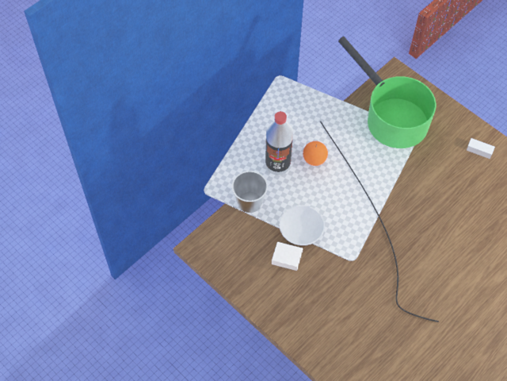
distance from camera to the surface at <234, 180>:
7 feet
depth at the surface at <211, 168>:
9 feet
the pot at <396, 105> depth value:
8 feet
